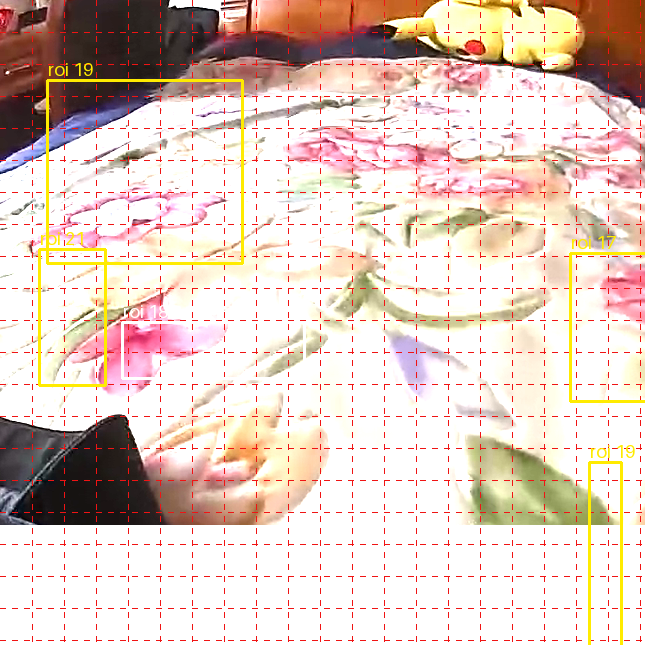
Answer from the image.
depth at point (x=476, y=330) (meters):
0.305
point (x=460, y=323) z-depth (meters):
0.311
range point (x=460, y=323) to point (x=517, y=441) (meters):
0.094
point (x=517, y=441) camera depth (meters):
0.226
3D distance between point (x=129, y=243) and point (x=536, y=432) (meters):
0.348
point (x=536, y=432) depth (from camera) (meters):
0.231
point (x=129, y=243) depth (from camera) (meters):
0.461
